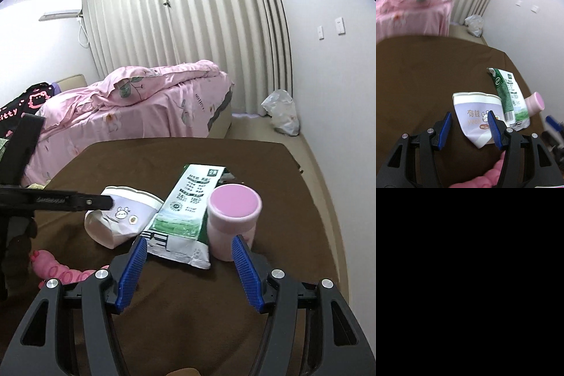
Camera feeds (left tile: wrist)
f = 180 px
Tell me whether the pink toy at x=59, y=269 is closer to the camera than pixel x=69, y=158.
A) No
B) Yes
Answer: B
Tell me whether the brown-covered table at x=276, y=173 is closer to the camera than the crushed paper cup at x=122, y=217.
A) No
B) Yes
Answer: A
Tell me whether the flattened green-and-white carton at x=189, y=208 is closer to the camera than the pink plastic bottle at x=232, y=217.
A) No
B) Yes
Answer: A
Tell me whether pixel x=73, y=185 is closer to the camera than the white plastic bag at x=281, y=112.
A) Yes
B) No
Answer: A
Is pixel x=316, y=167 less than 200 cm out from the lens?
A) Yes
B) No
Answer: A
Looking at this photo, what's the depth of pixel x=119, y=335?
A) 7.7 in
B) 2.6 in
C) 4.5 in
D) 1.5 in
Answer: C
